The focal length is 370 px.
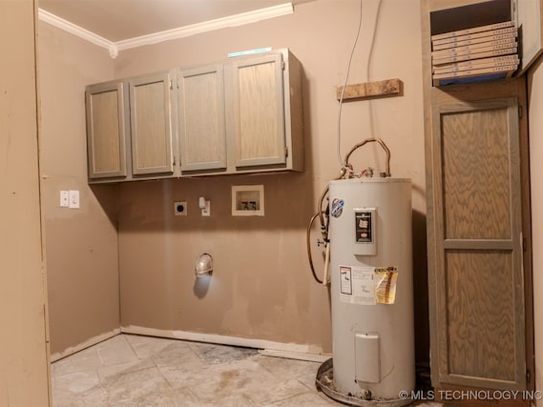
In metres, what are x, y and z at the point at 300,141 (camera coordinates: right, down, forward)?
(0.22, -0.48, 2.84)

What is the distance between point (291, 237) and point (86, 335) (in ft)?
6.57

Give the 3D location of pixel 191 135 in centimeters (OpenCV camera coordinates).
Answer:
(-64, -54, 292)

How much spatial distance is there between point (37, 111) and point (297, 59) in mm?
2469

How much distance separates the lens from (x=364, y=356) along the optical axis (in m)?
2.18

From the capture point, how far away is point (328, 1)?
112 inches

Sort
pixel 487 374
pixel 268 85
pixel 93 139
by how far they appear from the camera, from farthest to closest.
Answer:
pixel 93 139, pixel 268 85, pixel 487 374

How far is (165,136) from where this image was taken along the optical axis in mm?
3002

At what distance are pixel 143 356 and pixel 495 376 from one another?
2.49 metres

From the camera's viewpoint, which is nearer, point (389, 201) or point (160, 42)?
point (389, 201)

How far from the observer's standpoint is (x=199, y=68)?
2.88 metres

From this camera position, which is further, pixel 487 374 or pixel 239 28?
pixel 239 28

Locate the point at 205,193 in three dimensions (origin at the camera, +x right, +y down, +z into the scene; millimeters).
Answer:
(-582, -85, 3256)

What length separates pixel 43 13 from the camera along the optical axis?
2.93m

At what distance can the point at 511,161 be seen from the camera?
6.45 feet

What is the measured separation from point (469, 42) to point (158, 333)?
10.8 feet

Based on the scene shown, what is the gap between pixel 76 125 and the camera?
10.5 ft

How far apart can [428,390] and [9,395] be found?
7.82ft

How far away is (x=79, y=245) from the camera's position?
3.20m

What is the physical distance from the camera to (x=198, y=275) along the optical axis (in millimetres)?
3192

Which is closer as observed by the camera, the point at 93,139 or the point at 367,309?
the point at 367,309

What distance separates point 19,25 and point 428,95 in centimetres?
201

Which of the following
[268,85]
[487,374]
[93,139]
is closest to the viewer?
[487,374]
